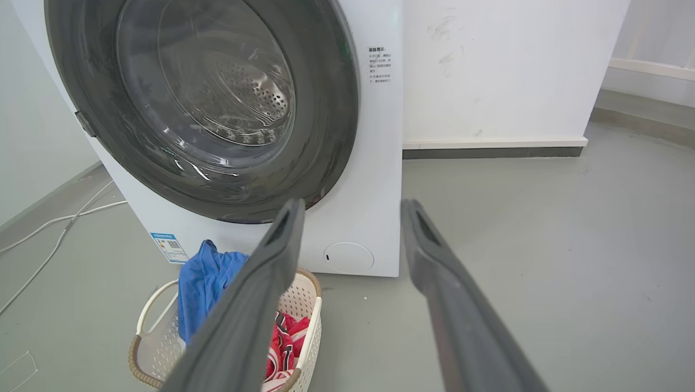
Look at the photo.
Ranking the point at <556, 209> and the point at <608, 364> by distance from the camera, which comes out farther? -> point at <556, 209>
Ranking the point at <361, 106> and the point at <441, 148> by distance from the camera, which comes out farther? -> point at <441, 148>
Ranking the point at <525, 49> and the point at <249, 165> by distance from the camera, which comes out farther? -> point at <525, 49>
